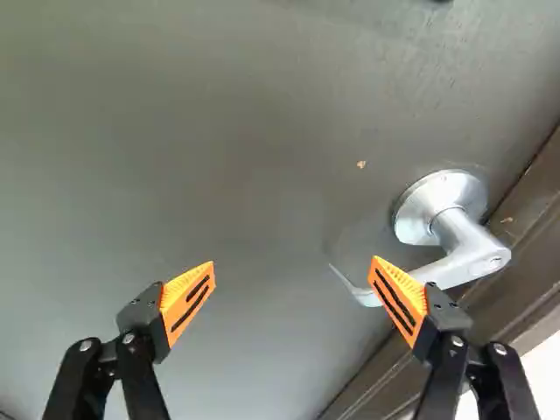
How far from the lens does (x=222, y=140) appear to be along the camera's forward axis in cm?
16.8

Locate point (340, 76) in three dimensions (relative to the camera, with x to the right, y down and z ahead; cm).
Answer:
(3.8, -10.2, 14.8)

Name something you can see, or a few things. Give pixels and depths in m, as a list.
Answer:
- bent silver handle (467,243): 0.158 m

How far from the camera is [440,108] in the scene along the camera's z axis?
0.160m

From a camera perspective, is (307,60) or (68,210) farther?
(68,210)

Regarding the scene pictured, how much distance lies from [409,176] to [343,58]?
4.44 inches

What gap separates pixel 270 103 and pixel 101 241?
8.64 inches

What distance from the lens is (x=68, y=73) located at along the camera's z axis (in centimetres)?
14.0

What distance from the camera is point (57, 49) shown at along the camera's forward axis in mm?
133

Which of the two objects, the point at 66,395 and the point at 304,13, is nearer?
the point at 66,395

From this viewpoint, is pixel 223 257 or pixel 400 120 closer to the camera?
pixel 400 120

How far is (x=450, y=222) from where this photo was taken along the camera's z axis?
18.1cm

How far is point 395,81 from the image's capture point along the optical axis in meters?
0.150

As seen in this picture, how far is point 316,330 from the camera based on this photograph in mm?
317

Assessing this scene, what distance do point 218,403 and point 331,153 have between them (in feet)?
1.903

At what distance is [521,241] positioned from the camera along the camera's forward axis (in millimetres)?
187

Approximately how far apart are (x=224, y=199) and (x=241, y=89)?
3.63 inches

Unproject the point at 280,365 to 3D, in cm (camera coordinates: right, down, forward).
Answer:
(-1.3, 25.9, 37.1)
